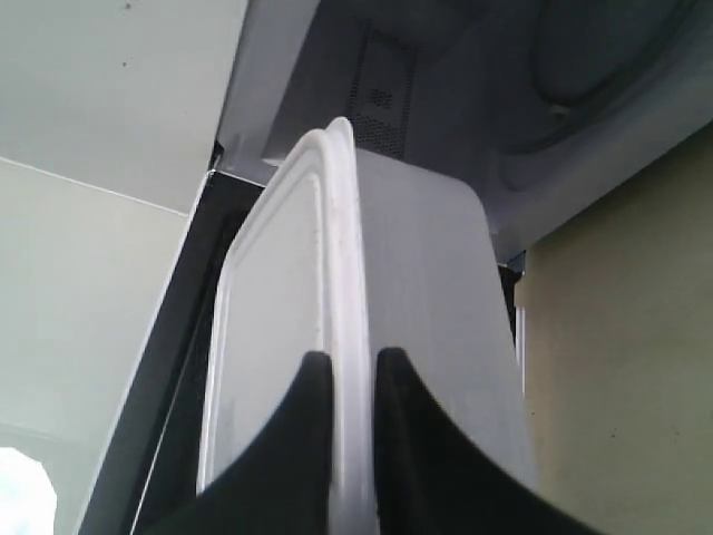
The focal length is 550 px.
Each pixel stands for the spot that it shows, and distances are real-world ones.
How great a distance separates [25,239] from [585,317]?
0.896 m

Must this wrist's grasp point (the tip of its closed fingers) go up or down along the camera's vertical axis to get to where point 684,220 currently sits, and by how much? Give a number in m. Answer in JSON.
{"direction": "up", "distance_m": 0.047}

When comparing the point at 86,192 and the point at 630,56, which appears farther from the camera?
the point at 86,192

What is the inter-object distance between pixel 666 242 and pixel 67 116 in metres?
0.836

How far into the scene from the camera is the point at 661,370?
29.0 centimetres

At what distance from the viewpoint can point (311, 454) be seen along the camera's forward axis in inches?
3.05

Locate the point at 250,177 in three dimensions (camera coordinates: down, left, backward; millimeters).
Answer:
(-45, 70, -370)

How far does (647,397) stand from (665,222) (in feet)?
0.328

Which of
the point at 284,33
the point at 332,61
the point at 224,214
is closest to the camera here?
the point at 284,33

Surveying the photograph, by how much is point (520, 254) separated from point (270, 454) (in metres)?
0.374

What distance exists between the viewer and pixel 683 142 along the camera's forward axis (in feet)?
1.063

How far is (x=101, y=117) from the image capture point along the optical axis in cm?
83.6

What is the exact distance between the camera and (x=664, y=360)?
11.43 inches

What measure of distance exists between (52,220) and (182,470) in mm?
805

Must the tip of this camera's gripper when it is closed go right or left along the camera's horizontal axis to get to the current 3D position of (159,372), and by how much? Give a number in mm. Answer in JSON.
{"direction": "left", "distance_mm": 108}

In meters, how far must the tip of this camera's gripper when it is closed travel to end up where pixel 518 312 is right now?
0.317

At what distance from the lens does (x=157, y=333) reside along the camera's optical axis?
0.309 meters

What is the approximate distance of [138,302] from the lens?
95.1 cm

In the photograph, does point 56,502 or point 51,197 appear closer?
point 56,502

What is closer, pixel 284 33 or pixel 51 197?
pixel 284 33

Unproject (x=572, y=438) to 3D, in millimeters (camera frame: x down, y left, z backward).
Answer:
(118, -132, -336)

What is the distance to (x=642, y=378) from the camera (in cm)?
30.0

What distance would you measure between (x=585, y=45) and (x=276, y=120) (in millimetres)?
205

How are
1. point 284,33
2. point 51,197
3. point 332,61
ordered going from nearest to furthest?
point 284,33, point 332,61, point 51,197

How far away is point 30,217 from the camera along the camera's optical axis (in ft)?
3.073

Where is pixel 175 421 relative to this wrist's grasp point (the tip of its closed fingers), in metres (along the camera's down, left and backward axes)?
(0.061, 0.097, -0.174)

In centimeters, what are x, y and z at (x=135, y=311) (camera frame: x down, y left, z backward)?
(11.4, 37.4, -94.3)
